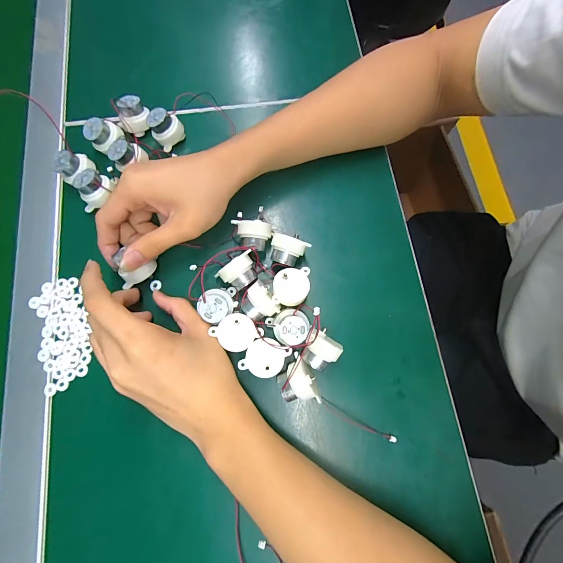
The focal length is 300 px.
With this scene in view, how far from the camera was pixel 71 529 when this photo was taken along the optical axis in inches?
11.27

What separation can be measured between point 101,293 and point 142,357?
0.177ft

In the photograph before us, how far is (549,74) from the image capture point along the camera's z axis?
22.3 centimetres

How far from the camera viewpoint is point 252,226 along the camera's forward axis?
0.897ft

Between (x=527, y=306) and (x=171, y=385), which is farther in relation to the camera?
(x=527, y=306)

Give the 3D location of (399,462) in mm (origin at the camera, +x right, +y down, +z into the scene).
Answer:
(98, 151, 251)

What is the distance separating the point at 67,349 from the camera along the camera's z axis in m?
0.270

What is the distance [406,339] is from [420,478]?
11.3 centimetres

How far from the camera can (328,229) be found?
12.13 inches

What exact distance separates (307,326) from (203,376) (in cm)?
9.2

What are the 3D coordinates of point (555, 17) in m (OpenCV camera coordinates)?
(0.192, -0.185, 0.211)

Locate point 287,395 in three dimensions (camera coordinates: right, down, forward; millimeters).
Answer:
(5, 93, 246)

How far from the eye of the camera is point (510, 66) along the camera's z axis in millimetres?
239

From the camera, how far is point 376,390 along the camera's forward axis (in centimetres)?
26.9

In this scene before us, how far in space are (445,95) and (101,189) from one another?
0.345 metres

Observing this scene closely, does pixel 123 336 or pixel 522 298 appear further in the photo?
pixel 522 298

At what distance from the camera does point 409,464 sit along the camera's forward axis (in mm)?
251

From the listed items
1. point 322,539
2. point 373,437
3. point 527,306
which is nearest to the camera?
point 322,539

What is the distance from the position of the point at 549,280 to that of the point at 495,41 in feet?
0.722

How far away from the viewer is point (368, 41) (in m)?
0.818

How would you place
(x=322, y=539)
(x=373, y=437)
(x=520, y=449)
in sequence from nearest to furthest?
(x=322, y=539)
(x=373, y=437)
(x=520, y=449)

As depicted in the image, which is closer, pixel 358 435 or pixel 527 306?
pixel 358 435
